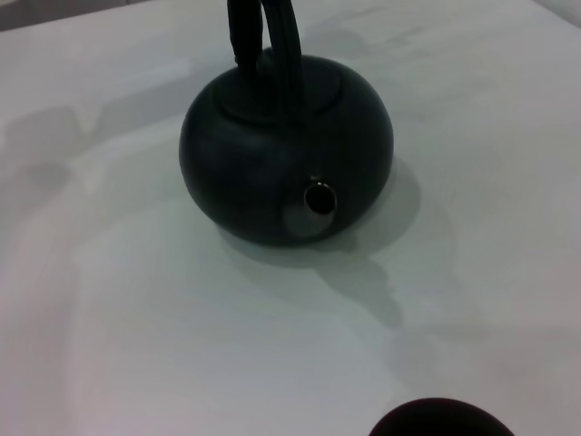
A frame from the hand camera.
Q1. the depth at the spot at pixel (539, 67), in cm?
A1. 47.5 centimetres.

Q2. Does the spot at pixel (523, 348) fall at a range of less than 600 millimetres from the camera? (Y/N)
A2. Y

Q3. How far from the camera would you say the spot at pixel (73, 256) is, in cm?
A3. It's roughly 36.8 centimetres from the lens.

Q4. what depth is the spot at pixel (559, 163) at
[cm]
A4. Looks like 38.4 centimetres.

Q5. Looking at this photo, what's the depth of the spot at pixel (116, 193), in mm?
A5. About 413 millimetres.

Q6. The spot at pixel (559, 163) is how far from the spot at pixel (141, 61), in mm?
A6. Around 402 millimetres.

